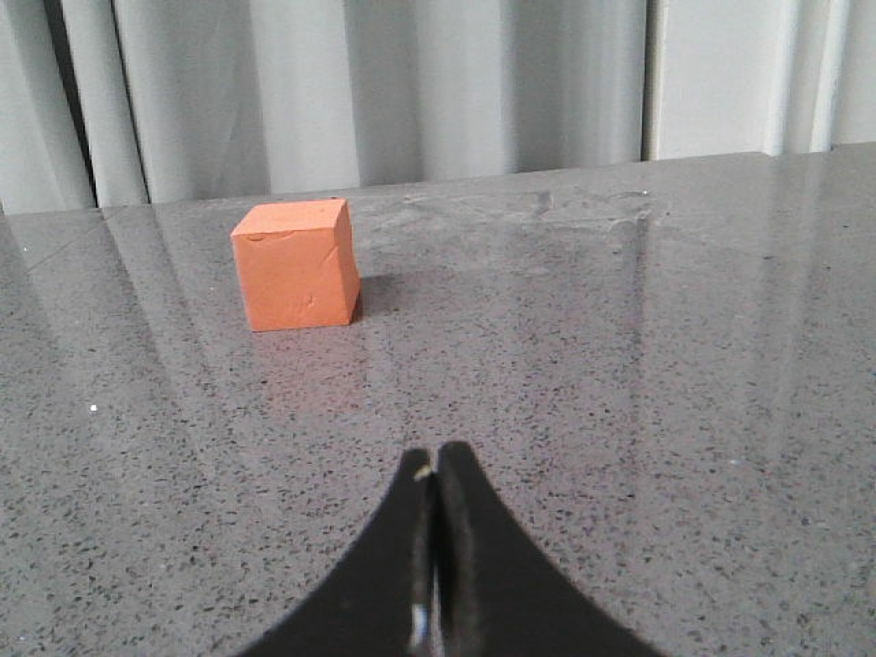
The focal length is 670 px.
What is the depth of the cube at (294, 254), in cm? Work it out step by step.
True size ≈ 7.4 cm
Edges: (290, 203), (301, 326)
Size in the image = √((301 − 290)² + (326 − 203)²) = 123 px
Distance from the camera = focal length × true size / size in the image = 670 × 7.4 / 123 = 40.3 cm
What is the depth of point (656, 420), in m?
0.280
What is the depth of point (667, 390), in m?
0.300
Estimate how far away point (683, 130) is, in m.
0.665
